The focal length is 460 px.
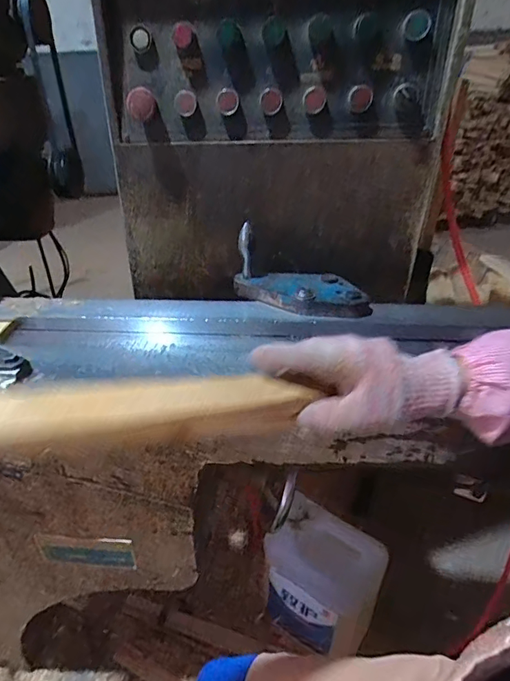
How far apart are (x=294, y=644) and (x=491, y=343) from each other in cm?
88.0

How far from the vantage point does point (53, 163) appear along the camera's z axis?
93.1 centimetres

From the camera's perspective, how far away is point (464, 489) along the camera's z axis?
1.216m

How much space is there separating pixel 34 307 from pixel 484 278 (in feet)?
3.841

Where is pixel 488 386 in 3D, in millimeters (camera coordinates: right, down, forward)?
(188, 38, 391)

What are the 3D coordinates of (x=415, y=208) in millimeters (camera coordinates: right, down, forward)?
(223, -183, 681)

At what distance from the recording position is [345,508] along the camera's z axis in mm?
1279

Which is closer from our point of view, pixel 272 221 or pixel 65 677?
pixel 272 221

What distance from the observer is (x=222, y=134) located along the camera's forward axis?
0.637 m

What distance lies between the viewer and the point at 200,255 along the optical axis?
0.727 m

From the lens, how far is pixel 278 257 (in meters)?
0.746

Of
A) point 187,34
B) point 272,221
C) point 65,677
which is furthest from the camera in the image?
point 65,677

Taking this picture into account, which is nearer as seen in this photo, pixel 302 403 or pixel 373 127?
pixel 302 403

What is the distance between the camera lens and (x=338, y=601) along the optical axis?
2.846 feet

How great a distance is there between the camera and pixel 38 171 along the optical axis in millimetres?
976

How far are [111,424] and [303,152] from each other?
0.487 metres

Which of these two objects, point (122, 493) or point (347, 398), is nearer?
point (347, 398)

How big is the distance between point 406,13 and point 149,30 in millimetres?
304

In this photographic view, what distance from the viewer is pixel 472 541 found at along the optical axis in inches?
48.09

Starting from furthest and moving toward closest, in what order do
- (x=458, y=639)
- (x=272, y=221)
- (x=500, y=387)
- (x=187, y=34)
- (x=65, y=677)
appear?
(x=458, y=639) → (x=65, y=677) → (x=272, y=221) → (x=187, y=34) → (x=500, y=387)

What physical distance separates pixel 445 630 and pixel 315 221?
3.264 feet

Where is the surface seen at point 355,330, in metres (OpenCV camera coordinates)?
(0.130, -0.012, 0.617)

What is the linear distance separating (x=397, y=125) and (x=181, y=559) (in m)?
0.671
